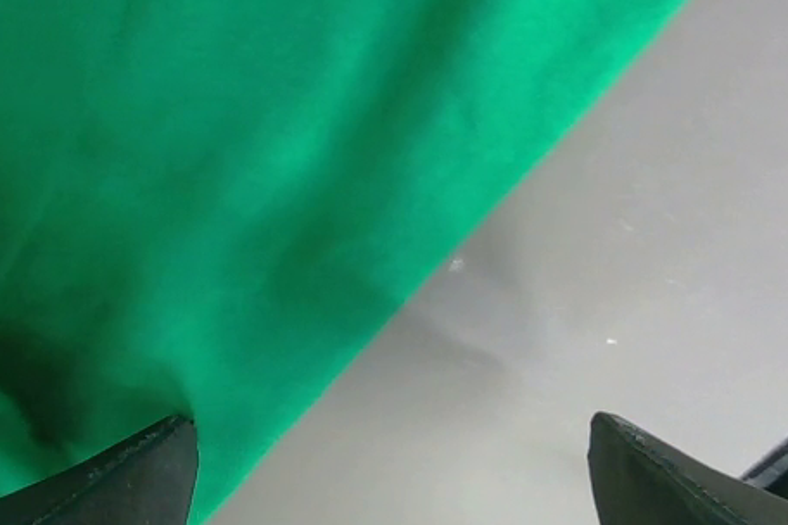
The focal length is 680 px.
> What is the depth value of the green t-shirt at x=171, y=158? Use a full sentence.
In this image, the depth of the green t-shirt at x=171, y=158 is roughly 4.5 in.
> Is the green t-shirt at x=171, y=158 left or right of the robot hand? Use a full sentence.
From the hand's current position, the green t-shirt at x=171, y=158 is to the left.
